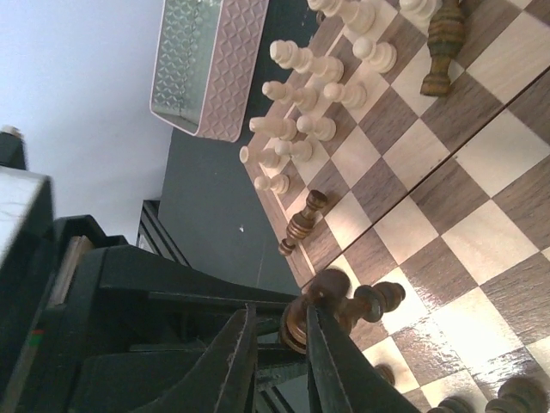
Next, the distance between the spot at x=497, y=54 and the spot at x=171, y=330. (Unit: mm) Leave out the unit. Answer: 187
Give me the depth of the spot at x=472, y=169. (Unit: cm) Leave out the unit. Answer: 16.3
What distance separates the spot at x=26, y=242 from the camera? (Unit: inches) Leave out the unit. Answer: 3.0
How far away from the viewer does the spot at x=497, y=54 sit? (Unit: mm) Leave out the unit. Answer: 155
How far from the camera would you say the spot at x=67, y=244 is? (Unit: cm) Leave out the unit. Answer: 13.6
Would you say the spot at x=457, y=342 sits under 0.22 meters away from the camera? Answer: Yes
